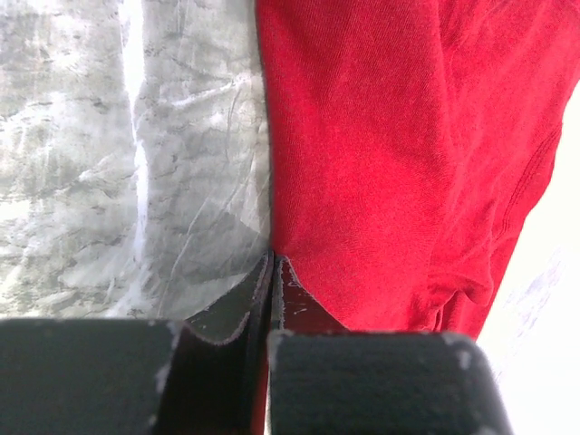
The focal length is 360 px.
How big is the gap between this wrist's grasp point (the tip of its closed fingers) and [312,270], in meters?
0.018

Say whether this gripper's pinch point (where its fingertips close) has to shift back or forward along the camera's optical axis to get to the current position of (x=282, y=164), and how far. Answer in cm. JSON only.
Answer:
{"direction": "back", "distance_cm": 2.0}

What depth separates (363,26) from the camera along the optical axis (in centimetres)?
11.2

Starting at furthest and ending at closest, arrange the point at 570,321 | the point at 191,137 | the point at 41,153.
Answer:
the point at 570,321 > the point at 191,137 > the point at 41,153

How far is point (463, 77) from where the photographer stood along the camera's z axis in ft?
0.558

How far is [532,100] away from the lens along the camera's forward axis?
22.4cm

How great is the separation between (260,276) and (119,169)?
0.053 metres

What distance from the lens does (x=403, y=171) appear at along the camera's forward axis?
0.159 metres

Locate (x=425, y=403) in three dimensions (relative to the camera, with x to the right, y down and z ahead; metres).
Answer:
(0.012, 0.016, 0.030)

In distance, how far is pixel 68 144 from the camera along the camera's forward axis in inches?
3.62

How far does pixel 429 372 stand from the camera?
0.102 feet

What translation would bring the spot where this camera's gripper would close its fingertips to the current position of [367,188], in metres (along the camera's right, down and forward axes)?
(0.040, -0.031, 0.004)

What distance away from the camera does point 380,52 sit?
120 mm

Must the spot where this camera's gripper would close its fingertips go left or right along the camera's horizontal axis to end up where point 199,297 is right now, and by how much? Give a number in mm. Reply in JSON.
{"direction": "left", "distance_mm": 29}

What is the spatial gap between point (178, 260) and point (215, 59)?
0.068 metres

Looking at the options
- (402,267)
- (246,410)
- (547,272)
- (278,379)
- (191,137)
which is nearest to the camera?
(278,379)

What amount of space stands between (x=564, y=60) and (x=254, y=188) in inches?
9.11

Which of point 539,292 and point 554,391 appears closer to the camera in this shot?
point 539,292

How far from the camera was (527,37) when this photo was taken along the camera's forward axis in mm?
191

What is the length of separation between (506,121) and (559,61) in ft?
0.196

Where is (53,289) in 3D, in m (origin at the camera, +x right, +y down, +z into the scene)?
(-0.070, 0.021, 0.105)

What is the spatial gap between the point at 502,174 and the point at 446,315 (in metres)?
0.109

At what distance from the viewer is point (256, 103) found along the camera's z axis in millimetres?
118

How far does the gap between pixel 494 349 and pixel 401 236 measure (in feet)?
1.324

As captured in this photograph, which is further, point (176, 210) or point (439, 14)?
point (439, 14)

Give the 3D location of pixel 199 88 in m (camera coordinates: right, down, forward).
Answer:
(-0.027, -0.039, 0.106)

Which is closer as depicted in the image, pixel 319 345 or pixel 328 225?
pixel 319 345
